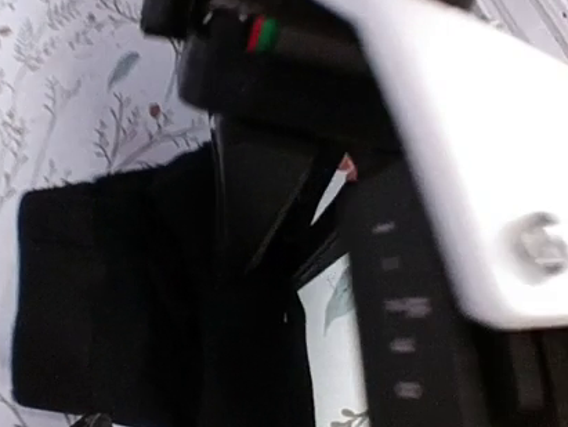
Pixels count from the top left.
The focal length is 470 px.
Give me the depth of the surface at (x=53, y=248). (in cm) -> 15.4
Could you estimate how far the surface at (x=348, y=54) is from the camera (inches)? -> 3.4
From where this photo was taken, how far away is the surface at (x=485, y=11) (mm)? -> 240
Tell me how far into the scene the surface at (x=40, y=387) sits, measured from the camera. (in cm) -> 13.9
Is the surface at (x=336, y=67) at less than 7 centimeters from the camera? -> no
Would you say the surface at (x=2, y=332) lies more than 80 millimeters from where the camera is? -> yes
